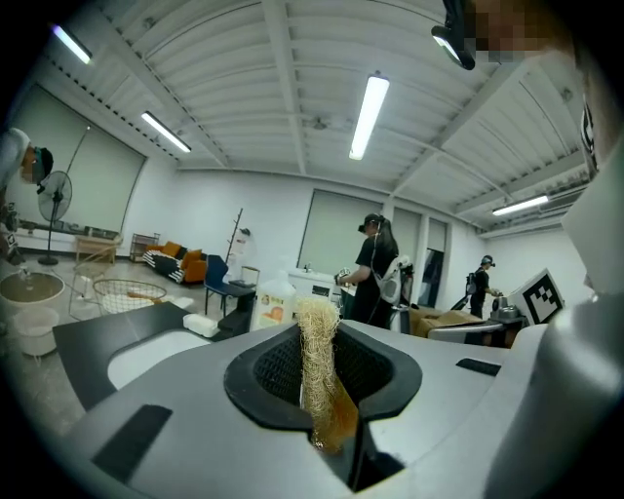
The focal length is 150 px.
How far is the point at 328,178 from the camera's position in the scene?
288.5cm

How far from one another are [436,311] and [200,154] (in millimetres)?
6093

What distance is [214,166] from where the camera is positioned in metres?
2.927

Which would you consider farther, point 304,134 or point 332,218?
point 332,218

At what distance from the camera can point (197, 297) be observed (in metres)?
1.946

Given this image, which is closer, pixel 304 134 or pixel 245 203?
pixel 304 134

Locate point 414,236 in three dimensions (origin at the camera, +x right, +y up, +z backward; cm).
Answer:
(225.1, 27.3, -306.3)

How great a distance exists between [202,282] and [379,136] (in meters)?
4.092

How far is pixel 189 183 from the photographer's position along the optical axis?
3011mm

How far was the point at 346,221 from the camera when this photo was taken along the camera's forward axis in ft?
10.268

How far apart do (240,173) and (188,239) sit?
200.4 cm

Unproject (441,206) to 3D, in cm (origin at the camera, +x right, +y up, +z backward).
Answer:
(288.1, 98.1, -279.2)

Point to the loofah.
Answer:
[318,361]

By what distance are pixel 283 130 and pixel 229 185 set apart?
6.323 ft

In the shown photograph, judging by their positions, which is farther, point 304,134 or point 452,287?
point 452,287

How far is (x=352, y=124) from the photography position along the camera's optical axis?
1.405 metres

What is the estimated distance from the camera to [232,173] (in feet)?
10.128

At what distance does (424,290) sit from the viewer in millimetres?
3029
